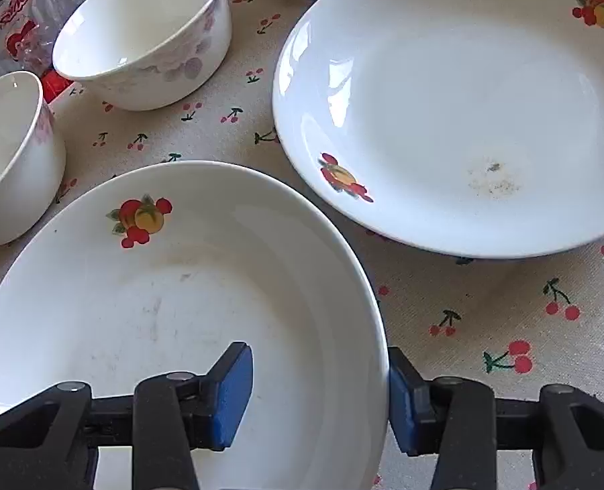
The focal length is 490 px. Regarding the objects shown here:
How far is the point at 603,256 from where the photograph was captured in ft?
0.551

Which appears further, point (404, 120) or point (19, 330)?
point (404, 120)

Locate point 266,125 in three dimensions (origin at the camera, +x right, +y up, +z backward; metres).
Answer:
(-0.018, 0.060, -0.246)

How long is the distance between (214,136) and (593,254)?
0.614ft

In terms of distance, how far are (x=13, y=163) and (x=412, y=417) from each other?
0.703 ft

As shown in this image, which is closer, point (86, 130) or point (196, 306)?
point (196, 306)

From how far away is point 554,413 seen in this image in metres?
0.079

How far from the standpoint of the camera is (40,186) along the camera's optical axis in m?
0.242

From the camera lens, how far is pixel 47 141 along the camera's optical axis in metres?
0.241

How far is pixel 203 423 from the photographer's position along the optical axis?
9.2 centimetres

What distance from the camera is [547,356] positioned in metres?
0.159

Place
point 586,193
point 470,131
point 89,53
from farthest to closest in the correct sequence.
point 89,53 → point 470,131 → point 586,193

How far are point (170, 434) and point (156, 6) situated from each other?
0.281m

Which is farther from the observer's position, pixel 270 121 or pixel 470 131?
pixel 270 121

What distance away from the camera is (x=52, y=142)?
24.7 centimetres

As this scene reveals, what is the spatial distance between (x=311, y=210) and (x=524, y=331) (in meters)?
0.088

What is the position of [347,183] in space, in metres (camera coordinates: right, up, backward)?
(0.018, 0.024, -0.194)

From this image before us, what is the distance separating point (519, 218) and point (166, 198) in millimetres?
132

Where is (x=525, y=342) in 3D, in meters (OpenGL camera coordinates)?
(0.080, -0.035, -0.164)

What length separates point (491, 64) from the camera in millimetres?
223

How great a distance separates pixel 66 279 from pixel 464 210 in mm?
161

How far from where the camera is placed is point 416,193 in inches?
7.84

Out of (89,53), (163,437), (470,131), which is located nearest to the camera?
(163,437)
